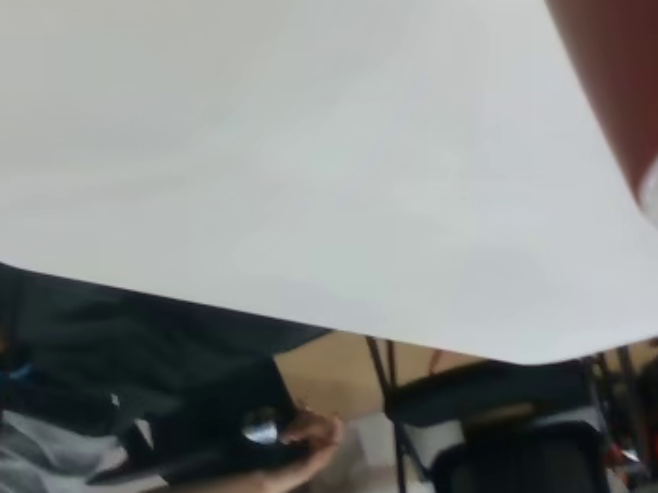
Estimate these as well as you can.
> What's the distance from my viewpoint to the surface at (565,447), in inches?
About 89.4 in.
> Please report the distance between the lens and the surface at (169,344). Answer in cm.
111.0 cm from the camera.
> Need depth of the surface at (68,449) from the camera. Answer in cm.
The surface at (68,449) sits about 111.1 cm away.
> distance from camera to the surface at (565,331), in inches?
20.6 in.
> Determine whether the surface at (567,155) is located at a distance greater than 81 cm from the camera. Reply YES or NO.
NO
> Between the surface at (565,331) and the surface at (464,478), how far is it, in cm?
Just about 186.6 cm.
